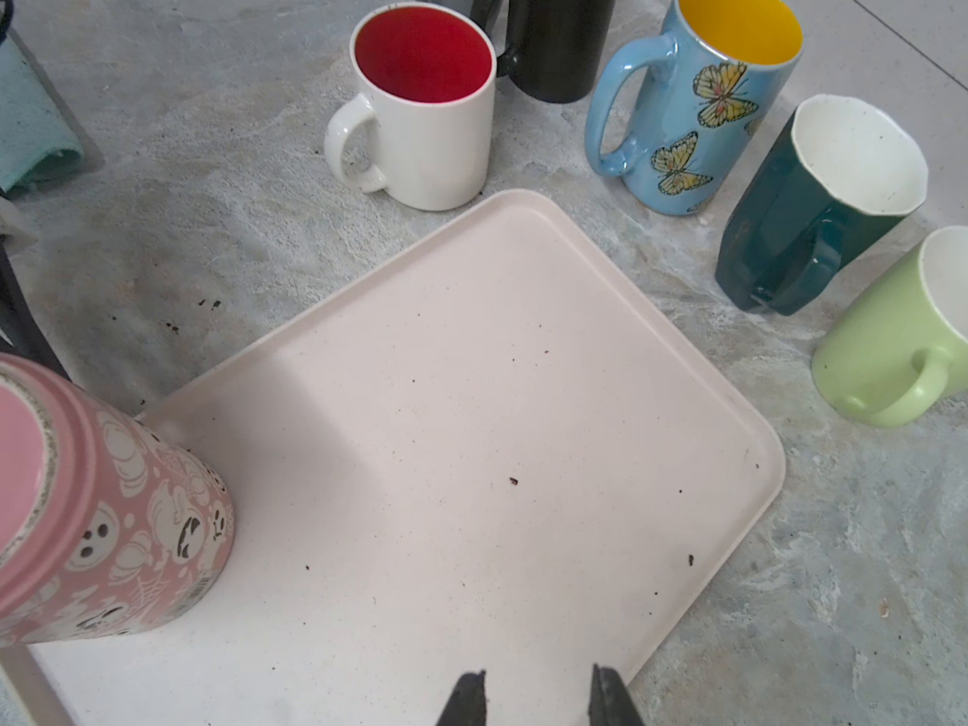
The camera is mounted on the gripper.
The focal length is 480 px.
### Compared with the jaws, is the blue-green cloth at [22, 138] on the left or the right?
Easy: left.

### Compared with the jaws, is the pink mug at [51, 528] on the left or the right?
Easy: left.

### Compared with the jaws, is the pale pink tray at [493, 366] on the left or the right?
Easy: left.

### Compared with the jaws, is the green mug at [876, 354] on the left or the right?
Easy: right.

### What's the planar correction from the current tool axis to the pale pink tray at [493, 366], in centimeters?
It's 2.6 cm left and 2.4 cm down.

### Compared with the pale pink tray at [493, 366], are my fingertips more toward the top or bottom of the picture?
The fingertips are nearer the bottom of the picture than the pale pink tray at [493, 366].

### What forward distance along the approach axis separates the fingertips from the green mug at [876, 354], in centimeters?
21.5 cm forward.

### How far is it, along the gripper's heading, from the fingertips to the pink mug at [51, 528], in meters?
0.056 m along the approach axis.

